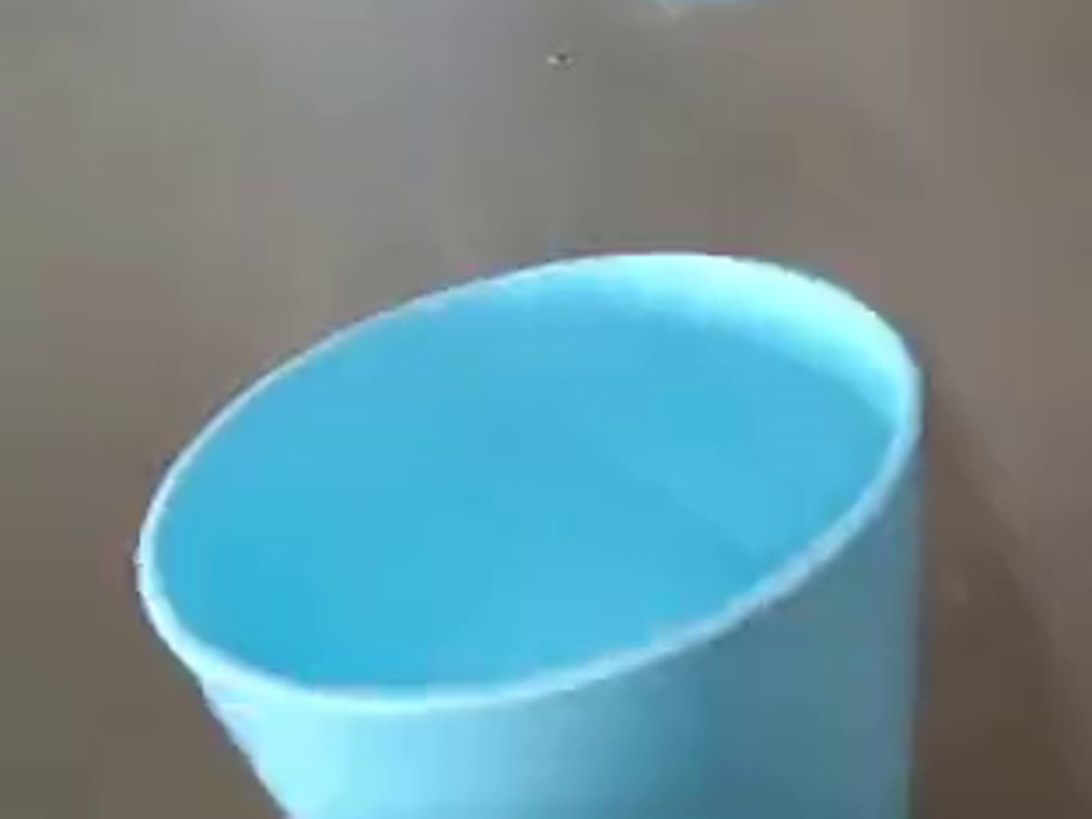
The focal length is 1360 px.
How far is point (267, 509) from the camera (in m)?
0.155
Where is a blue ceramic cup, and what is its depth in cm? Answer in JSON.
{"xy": [533, 579], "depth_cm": 18.3}
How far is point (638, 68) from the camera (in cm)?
45.8
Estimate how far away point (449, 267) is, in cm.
36.1
